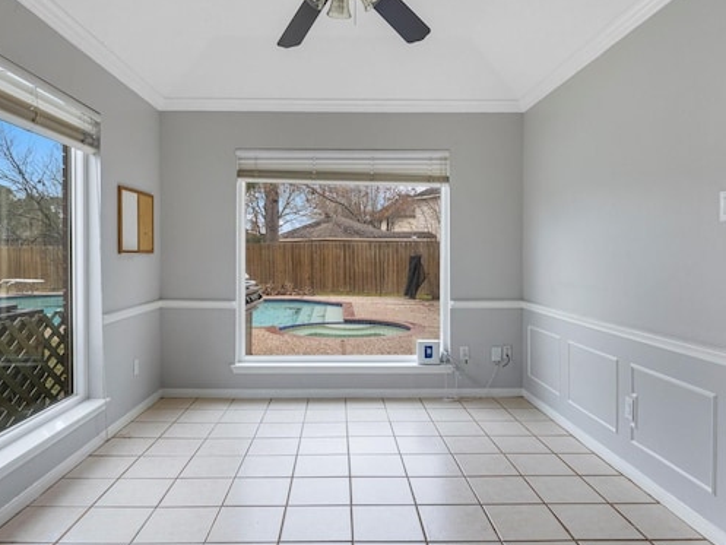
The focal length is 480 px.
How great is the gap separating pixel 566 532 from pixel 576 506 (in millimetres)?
261

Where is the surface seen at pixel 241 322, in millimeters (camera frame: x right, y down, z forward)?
(-1032, 419, 3988)

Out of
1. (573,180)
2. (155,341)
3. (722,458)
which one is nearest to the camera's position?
(722,458)

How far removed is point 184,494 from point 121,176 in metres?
2.09

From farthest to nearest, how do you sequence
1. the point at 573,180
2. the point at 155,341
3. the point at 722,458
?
the point at 155,341
the point at 573,180
the point at 722,458

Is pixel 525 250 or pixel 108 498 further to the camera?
pixel 525 250

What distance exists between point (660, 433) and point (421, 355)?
1.89m

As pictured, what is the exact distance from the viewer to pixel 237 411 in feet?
11.8

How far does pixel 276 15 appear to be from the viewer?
10.0 feet

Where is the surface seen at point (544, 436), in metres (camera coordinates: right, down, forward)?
(1.19, 1.08, 3.24)

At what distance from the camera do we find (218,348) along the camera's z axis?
3.92 metres

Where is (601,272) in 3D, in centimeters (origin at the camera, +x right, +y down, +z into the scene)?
(142, 0, 292)

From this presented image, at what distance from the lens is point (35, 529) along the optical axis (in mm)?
2064

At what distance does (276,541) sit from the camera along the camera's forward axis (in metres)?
2.02

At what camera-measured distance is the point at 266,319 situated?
413cm

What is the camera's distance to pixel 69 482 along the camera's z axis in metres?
2.47

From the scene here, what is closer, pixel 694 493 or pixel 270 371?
pixel 694 493

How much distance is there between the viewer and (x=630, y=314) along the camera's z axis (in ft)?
8.72

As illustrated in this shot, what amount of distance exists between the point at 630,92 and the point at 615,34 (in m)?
0.37

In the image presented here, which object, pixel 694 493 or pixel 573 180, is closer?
pixel 694 493

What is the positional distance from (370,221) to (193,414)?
82.7 inches

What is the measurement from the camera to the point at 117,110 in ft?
10.1

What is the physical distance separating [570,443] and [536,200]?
177 centimetres
